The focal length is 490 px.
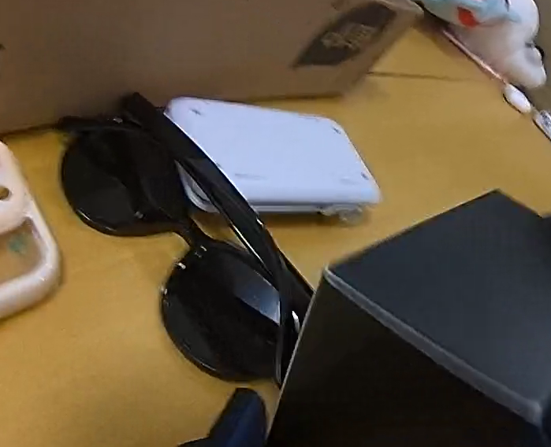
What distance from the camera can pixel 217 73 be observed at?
0.24 meters

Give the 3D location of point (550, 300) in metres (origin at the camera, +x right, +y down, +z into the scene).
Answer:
(0.060, 0.016, 0.093)

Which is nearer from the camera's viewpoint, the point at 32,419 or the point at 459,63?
the point at 32,419

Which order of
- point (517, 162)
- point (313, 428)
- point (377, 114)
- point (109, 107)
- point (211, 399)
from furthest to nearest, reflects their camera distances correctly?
point (517, 162) > point (377, 114) > point (109, 107) > point (211, 399) > point (313, 428)

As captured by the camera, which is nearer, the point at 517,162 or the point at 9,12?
the point at 9,12

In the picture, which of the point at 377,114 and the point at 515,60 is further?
the point at 515,60

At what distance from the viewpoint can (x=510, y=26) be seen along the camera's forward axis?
0.61m

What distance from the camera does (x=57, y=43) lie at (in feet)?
0.52

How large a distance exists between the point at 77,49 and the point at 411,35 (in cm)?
51.4

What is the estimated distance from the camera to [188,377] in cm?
15.9

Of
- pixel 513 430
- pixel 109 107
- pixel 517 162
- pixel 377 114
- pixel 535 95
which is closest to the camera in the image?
pixel 513 430

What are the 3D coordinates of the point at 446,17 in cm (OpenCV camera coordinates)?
(21.8, -28.8, 59.2)

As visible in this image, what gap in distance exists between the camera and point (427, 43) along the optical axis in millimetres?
601

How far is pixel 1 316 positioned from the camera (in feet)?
0.45

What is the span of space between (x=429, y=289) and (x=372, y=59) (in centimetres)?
27.4

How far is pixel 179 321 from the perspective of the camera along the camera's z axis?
169 mm

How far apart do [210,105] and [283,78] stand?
7.4 cm

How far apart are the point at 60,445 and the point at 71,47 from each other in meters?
0.14

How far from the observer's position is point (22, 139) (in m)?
0.19

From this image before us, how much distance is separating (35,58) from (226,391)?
14.0cm

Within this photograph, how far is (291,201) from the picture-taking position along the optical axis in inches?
8.43

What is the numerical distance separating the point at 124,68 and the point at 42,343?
116 mm

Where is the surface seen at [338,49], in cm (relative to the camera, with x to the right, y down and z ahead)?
(3.5, -10.8, 28.6)
